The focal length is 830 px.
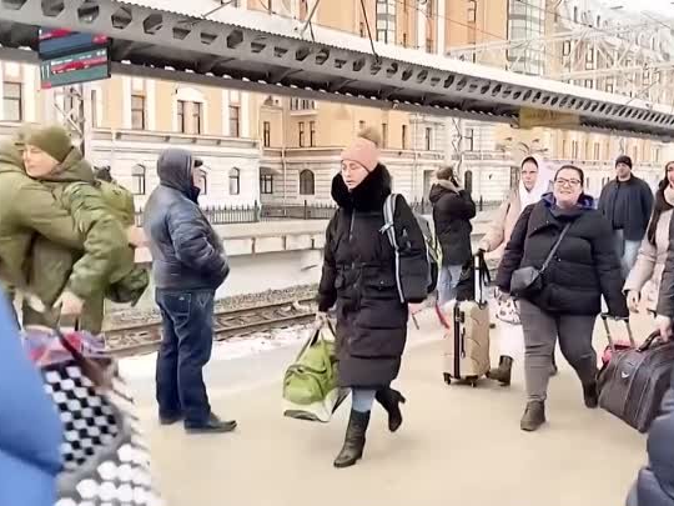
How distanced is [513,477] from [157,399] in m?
2.10

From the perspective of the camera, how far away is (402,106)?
9700 millimetres

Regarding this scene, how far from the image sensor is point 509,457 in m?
4.41

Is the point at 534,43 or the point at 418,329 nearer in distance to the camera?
the point at 418,329

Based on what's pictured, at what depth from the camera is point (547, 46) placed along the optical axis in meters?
30.4

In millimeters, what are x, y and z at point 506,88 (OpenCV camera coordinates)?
(2002, -1950, 9835)

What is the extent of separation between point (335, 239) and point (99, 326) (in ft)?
4.21

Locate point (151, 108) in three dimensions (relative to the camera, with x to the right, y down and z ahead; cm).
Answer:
(-616, -481, 2767)

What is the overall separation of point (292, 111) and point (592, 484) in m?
33.8

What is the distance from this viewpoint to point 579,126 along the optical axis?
1371 cm

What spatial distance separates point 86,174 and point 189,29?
2.39 meters

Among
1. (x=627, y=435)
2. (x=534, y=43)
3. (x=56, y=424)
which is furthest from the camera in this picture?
(x=534, y=43)

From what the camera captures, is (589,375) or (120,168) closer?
(589,375)

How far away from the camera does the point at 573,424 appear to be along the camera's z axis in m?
5.02

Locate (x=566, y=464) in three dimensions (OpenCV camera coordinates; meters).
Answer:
(1.19, 1.10, 4.33)

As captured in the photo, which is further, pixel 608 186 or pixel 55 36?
pixel 608 186

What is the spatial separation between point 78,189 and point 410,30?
113ft

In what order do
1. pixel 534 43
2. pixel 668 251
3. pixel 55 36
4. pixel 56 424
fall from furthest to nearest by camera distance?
pixel 534 43 → pixel 55 36 → pixel 668 251 → pixel 56 424

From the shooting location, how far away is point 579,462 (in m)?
4.35

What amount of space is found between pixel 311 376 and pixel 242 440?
0.62 metres

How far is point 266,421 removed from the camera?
4.98 meters

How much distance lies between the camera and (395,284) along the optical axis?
424 cm

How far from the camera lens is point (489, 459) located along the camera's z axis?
14.4 feet
